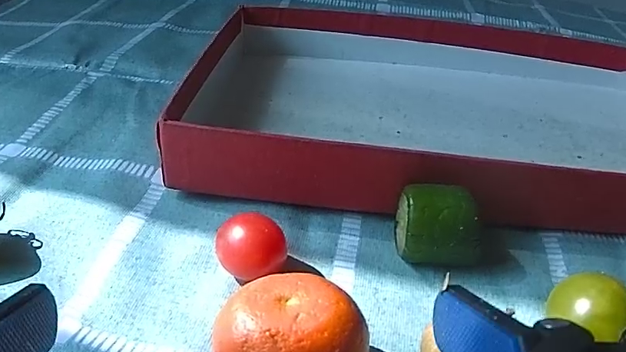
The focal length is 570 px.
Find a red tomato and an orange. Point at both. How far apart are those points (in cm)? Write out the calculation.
Red tomato: at (250, 246), depth: about 20.5 cm
Orange: at (292, 347), depth: about 14.9 cm
Gap across the image: about 2.2 cm
Depth gap = 20.5 - 14.9 = 5.6 cm
Distance = sqrt(gap across the image^2 + depth gap^2) = sqrt(2.2^2 + 5.6^2) = 6.0 cm
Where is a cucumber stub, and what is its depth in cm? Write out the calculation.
Location: (437, 229)
Edges: (438, 184), (438, 264)
Span in the image = 264 - 184 = 80 px
Real span: about 3.1 cm
Distance from the camera = focal length * real span / span in the image = 570 * 3.1 / 80 = 22.1 cm
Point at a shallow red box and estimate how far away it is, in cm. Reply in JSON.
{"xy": [305, 107], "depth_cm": 33.2}
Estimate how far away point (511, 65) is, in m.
0.38
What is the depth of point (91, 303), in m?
0.20
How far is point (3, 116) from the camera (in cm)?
33.0
